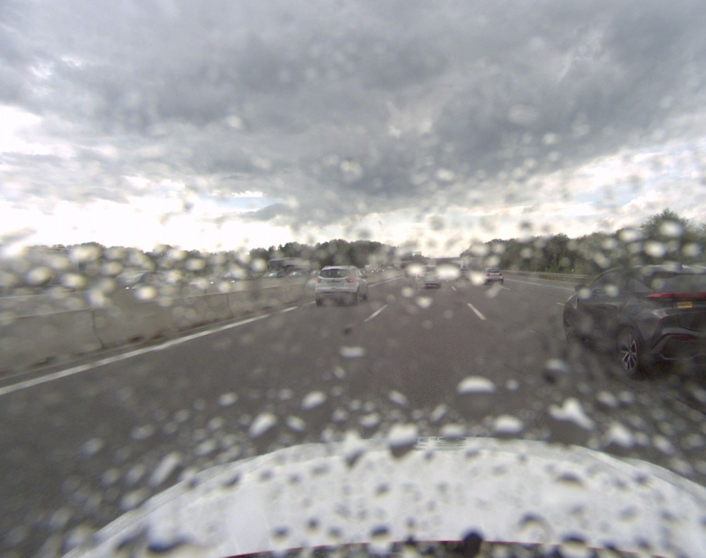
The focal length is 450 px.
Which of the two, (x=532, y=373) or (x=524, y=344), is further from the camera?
(x=524, y=344)

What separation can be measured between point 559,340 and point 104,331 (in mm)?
9347

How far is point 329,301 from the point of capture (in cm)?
1770

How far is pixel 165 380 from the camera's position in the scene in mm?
6985

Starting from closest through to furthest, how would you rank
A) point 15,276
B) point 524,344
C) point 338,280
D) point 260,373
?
1. point 260,373
2. point 524,344
3. point 338,280
4. point 15,276

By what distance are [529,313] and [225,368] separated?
10.2m

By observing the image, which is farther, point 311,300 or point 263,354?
point 311,300

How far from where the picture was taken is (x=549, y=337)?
364 inches

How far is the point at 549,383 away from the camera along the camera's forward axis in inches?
222

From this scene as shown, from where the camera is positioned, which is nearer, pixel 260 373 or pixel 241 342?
pixel 260 373

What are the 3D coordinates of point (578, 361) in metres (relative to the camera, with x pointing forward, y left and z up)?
(6.84, -3.65, -1.31)

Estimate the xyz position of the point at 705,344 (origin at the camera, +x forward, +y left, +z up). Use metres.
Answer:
(4.02, -3.49, -0.64)

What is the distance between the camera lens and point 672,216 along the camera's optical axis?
182 ft

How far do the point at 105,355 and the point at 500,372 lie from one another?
665 cm

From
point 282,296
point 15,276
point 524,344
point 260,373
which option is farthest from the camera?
point 15,276

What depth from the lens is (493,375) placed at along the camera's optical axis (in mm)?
6201

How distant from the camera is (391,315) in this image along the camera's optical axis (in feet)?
49.7

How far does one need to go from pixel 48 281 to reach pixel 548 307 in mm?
31915

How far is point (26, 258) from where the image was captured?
3138cm

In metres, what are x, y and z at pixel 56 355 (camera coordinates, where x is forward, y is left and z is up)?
(9.04, 5.11, -1.32)

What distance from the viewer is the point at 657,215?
5667 centimetres

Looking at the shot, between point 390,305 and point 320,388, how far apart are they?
1329cm

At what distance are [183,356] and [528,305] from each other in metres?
12.8
